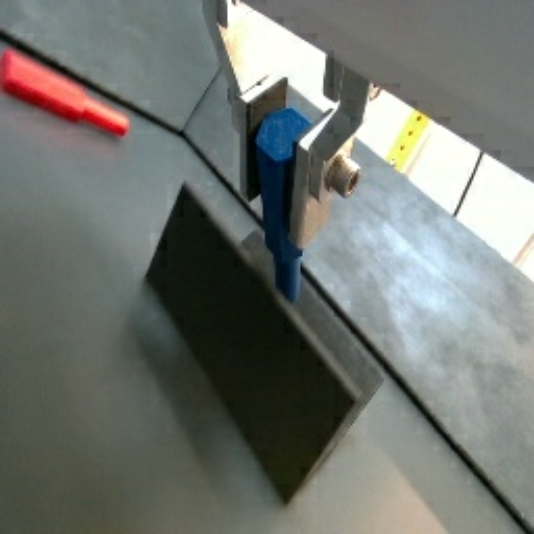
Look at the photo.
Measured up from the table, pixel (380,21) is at 11.7 cm.
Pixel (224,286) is 3.3 cm above the table.
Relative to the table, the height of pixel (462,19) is 12.2 cm.
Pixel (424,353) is 3.2 cm above the table.
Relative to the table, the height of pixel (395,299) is 4.5 cm.
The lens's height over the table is 9.4 cm.
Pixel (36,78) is 1.6 cm above the table.
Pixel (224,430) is 0.0 cm above the table.
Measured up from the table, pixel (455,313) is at 7.3 cm.
